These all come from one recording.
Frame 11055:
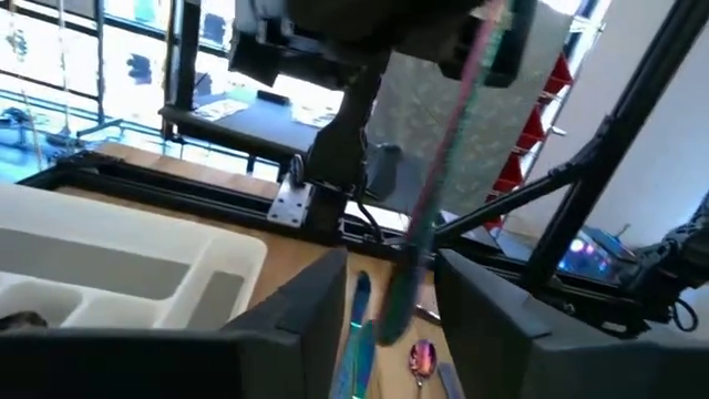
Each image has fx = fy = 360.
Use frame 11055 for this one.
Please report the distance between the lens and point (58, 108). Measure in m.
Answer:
Its depth is about 2.88 metres.
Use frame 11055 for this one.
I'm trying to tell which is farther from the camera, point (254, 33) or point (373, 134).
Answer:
point (373, 134)
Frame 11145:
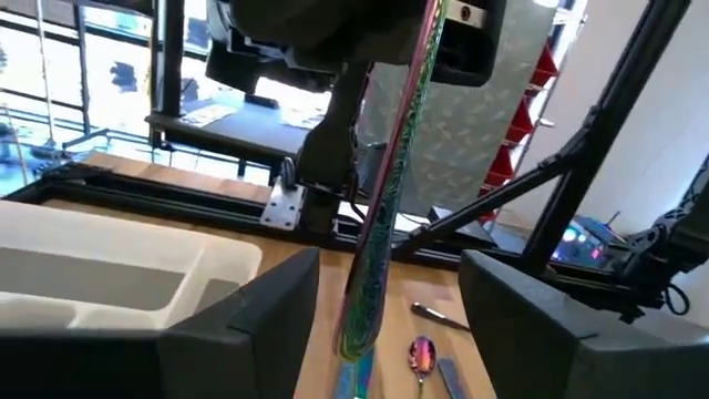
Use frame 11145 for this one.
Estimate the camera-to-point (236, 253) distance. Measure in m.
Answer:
0.41 metres or so.
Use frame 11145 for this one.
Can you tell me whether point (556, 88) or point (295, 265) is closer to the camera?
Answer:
Point (295, 265) sits closer.
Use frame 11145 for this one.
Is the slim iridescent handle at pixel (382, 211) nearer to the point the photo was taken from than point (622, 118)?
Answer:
Yes
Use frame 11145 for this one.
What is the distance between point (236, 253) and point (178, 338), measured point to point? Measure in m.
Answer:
About 0.39 metres.
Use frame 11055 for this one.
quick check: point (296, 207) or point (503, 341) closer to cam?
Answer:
Point (503, 341) sits closer.
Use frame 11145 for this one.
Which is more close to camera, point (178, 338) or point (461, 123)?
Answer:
Pretty sure it's point (178, 338).
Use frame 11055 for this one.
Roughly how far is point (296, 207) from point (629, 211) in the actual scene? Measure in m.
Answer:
About 3.15 metres, straight-line.
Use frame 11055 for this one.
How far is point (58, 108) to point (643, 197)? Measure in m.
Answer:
I get 4.70 metres.
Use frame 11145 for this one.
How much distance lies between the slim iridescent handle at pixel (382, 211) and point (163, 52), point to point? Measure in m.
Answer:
1.02 metres or so.
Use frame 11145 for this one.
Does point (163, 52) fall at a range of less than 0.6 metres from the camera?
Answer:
No
